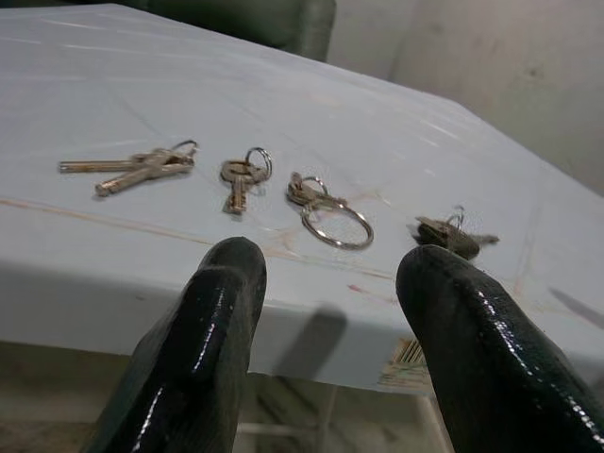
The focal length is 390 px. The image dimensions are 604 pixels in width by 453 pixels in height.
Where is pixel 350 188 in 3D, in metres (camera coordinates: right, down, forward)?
(0.030, -0.026, 0.274)

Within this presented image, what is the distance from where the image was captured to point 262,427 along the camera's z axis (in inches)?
33.22

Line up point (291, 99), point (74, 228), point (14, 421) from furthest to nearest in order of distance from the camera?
1. point (14, 421)
2. point (291, 99)
3. point (74, 228)

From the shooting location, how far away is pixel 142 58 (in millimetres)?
413

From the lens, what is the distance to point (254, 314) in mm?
96

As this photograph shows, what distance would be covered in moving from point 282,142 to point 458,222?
0.150 m

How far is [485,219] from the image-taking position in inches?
12.05

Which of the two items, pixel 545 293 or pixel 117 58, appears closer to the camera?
pixel 545 293

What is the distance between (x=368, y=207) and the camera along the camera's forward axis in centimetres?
25.6

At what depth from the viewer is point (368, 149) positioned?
1.224ft

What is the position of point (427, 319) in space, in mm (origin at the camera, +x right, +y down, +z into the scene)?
(27, 22, 88)

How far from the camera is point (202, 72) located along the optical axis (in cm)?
43.5

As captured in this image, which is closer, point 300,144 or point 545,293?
point 545,293

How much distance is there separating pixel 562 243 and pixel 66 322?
1.133ft

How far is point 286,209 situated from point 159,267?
8.8 centimetres

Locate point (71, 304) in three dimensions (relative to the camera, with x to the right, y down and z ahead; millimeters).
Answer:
(-87, 29, 139)

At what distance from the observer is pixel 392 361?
172 mm

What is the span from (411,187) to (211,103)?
194mm

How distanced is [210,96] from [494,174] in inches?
12.84

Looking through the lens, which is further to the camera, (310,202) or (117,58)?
(117,58)

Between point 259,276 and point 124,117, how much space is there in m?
0.215

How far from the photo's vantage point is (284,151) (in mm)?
295

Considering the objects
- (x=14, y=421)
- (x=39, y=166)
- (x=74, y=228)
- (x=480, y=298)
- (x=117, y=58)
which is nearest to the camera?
(x=480, y=298)
